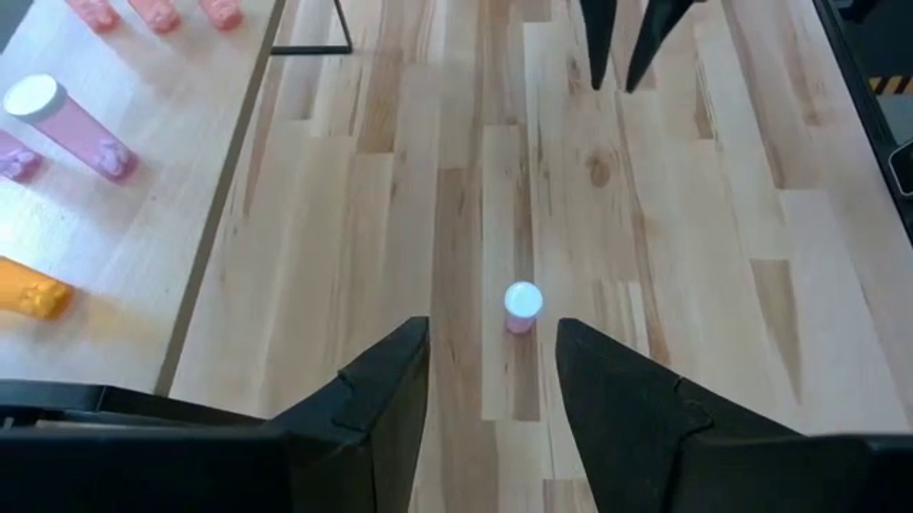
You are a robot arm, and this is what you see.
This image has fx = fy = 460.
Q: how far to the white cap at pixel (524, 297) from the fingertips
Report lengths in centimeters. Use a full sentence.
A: Right now, the white cap at pixel (524, 297) is 21.9 centimeters from the gripper tips.
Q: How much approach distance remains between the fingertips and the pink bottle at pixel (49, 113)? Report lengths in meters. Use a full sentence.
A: The approach depth from the fingertips to the pink bottle at pixel (49, 113) is about 0.172 meters.
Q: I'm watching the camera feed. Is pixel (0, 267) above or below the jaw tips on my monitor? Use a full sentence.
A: Pixel (0, 267) appears above the jaw tips in the picture.
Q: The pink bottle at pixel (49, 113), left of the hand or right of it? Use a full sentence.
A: The side of the gripper that the pink bottle at pixel (49, 113) is on is the left.
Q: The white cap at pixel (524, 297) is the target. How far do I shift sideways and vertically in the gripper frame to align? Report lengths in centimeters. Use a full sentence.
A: The in-plane displacement from the gripper axis to the white cap at pixel (524, 297) amounts to 3.5 centimeters right and 8.0 centimeters down.
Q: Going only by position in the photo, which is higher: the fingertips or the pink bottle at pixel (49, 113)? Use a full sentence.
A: The pink bottle at pixel (49, 113) is higher in the photo.
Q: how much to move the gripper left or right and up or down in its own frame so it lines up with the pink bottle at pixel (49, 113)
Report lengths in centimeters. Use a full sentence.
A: To center the pink bottle at pixel (49, 113) on the tool axis, the gripper moves 24.1 centimeters left and 4.5 centimeters up.
